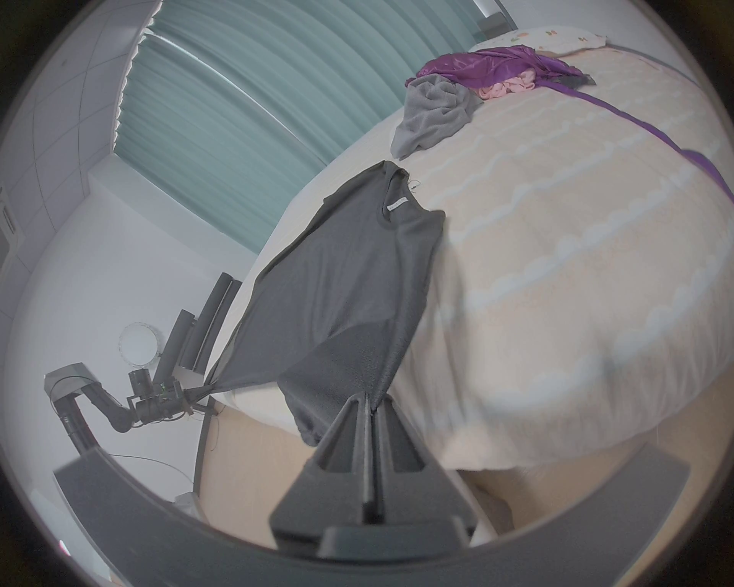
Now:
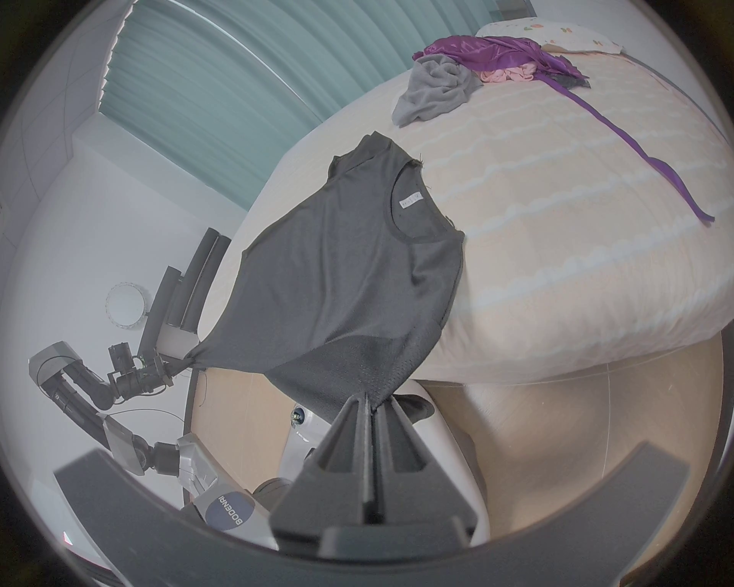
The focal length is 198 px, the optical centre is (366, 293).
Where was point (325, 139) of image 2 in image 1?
[327, 181]
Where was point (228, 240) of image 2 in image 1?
[240, 283]
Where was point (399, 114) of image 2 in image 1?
[398, 145]
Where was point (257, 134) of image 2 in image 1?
[265, 180]
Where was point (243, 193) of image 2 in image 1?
[254, 238]
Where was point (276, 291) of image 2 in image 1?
[271, 355]
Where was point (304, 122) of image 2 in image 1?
[309, 167]
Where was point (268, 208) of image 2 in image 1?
[273, 256]
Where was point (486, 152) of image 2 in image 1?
[508, 172]
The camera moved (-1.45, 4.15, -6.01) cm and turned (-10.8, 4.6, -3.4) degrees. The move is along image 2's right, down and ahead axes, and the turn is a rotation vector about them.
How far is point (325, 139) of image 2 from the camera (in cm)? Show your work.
Same point in image 1: (327, 181)
Lens distortion: too large to triangulate
Estimated depth: about 73.5 cm
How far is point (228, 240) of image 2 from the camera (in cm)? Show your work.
Same point in image 1: (240, 283)
Lens distortion: too large to triangulate
Estimated depth: about 210.4 cm
